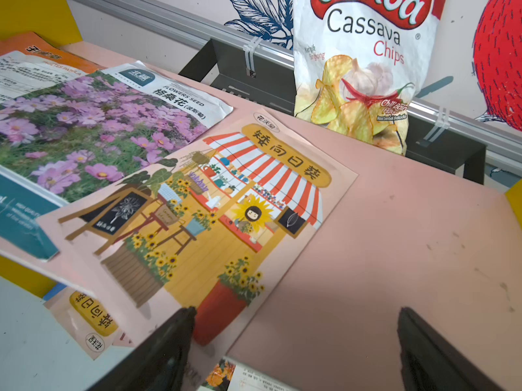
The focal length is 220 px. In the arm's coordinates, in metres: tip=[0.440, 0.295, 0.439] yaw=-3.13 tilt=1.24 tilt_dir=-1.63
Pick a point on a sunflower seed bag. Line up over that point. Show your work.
Sunflower seed bag: at (216, 217)
Spot straight below the gripper: (286, 329)
Offset right in the image ≈ -0.047 m
Offset up in the image ≈ 0.055 m
Image right, in the arm's axes = (cos(yaw), sin(yaw)) = (cos(-3.13), sin(-3.13)) = (-1.000, -0.012)
Image up, in the arm's axes = (-sin(yaw), cos(yaw)) = (0.012, -1.000)
Move = offset right × image right + offset up × image up = -0.047 × (-1.000, -0.012) + 0.055 × (0.012, -1.000) = (0.048, -0.054) m
New position = tip + move = (0.440, 0.295) + (0.048, -0.054) = (0.488, 0.241) m
Distance to move = √(0.048² + (-0.054)²) = 0.072 m
Lined up already (within 0.02 m)? 0.072 ≥ 0.02, so no
